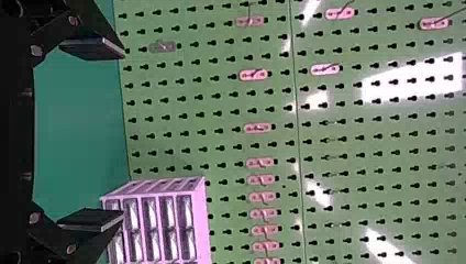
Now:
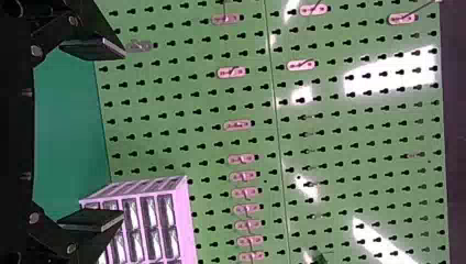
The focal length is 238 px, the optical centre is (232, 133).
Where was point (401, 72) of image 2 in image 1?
[432, 78]
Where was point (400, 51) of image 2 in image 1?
[431, 57]
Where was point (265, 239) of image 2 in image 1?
[281, 245]
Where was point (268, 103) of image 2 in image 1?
[290, 107]
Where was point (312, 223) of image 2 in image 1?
[331, 232]
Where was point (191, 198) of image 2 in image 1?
[208, 200]
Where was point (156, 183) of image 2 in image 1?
[175, 182]
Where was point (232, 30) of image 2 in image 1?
[256, 32]
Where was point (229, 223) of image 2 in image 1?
[245, 227]
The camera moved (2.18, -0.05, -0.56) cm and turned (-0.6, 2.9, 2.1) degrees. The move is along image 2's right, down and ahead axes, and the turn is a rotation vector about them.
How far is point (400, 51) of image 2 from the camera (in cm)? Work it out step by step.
Same point in image 1: (431, 57)
Lens distortion: small
Corrected for the turn = (431, 57) rotated by (0.6, -2.9, -2.1) degrees = (409, 51)
Disparity in x = 409 - 400 = 9 px, too small to triangulate
Estimated depth ≈ 67.7 cm
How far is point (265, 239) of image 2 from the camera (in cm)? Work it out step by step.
Same point in image 1: (281, 245)
Lens distortion: small
Corrected for the turn = (281, 245) rotated by (0.6, -2.9, -2.1) degrees = (272, 239)
Disparity in x = 272 - 265 = 7 px, too small to triangulate
Estimated depth ≈ 73.2 cm
